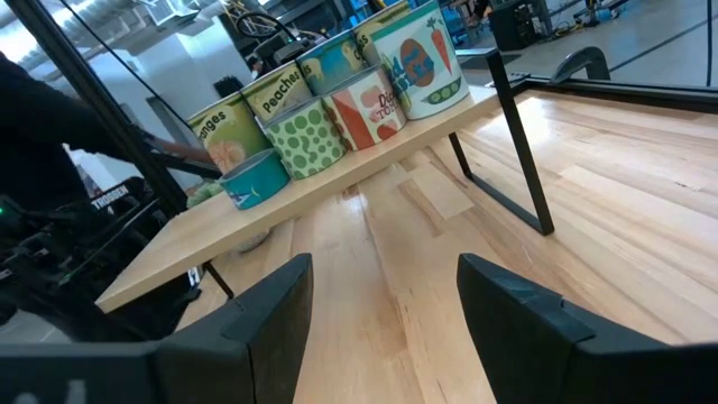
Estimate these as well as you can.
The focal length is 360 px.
For point x=671, y=110 versus point x=422, y=312, the deeper object is point x=671, y=110.
Point x=662, y=241 is at a depth of 28 cm.
Point x=448, y=309 and point x=425, y=190 sit about 25 cm from each other.
Comparing point x=425, y=190 and point x=448, y=309, the smaller distance from the camera belongs to point x=448, y=309.
Looking through the camera, point x=275, y=308 is about 7 cm away.
Point x=239, y=230 sits 31 cm from the camera.
